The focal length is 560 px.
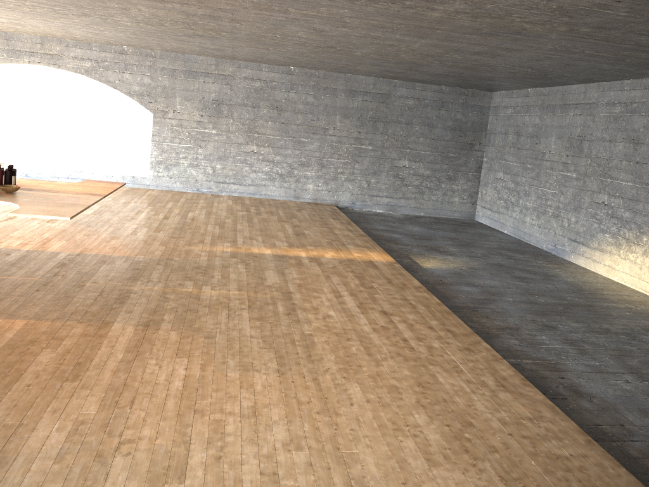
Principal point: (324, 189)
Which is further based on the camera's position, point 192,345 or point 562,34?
point 562,34

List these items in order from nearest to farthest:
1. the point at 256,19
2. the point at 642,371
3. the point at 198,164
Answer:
the point at 642,371
the point at 256,19
the point at 198,164

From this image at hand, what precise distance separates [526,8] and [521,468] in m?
3.07

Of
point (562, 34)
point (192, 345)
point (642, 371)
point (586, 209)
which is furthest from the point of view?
point (586, 209)

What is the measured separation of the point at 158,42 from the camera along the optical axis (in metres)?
8.84

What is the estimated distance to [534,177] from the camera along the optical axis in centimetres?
937

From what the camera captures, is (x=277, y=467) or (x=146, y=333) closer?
(x=277, y=467)

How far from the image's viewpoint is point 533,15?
14.1 feet

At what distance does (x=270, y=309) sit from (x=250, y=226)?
3.45 metres

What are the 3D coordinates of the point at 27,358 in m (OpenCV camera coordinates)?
(-1.71, 0.98, 3.23)

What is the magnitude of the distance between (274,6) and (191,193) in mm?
5987

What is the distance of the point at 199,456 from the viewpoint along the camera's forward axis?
2485 millimetres

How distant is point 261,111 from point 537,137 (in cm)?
493

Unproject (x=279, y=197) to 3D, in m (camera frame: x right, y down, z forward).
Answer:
(-0.86, 0.16, 10.77)

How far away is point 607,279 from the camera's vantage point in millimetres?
7237

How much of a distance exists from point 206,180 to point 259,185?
39.3 inches

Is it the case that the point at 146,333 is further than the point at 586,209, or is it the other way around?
the point at 586,209

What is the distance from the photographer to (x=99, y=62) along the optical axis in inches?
392

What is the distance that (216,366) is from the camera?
3379mm

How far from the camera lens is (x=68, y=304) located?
415cm

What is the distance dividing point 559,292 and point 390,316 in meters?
2.70

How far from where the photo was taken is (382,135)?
1093cm

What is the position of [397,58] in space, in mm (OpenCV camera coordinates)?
(986, -1781, 7603)
